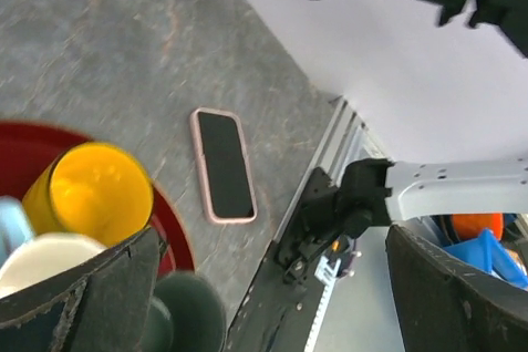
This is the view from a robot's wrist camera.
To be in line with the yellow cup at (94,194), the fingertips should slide 0.17 m to the left.
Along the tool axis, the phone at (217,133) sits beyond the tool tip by 0.33 m.
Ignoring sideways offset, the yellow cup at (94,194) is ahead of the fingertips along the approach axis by 0.17 m.
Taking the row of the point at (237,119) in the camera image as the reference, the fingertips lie below it.
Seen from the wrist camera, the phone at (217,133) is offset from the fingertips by 0.08 m to the left.
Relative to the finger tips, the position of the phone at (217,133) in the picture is higher.
